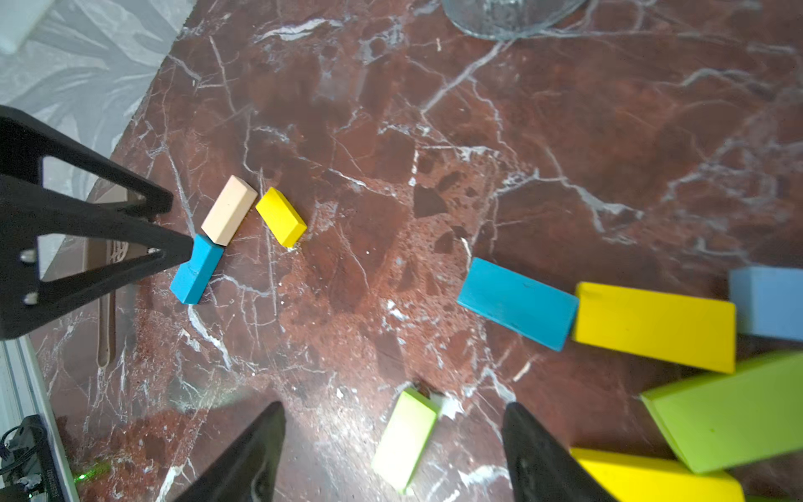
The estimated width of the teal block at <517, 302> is 30 millimetres.
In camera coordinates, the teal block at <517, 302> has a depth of 163 millimetres.
